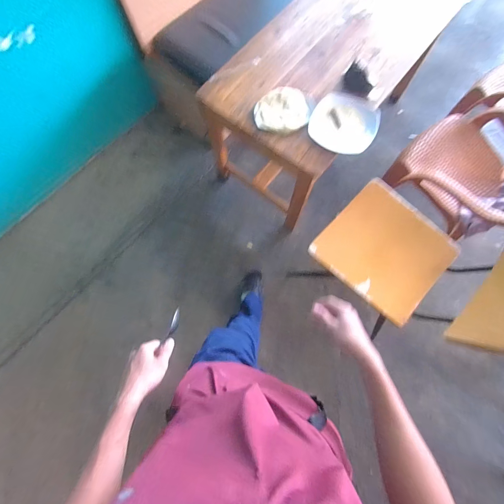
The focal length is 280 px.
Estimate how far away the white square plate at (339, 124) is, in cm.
101.7
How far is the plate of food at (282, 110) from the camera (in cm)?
104.6
